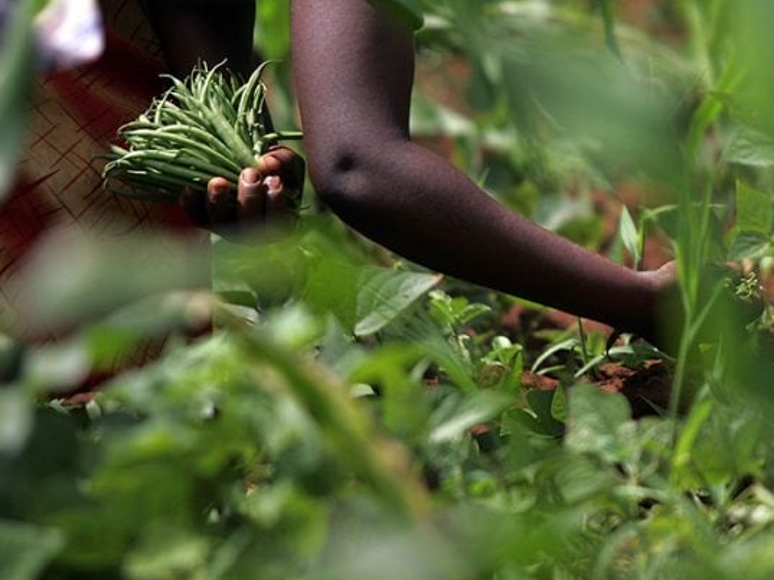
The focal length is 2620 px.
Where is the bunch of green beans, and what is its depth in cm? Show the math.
Pixel: (192, 136)
Edge pixels: (103, 185), (265, 97)
Size in pixels = √((265 − 103)² + (185 − 97)²) = 184 px
Real size ≈ 13.0 cm
Distance from the camera = focal length × real size / size in pixels = 2620 × 13.0 / 184 = 185.1 cm
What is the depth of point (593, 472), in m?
1.508
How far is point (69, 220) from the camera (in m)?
1.934
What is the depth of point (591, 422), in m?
1.538
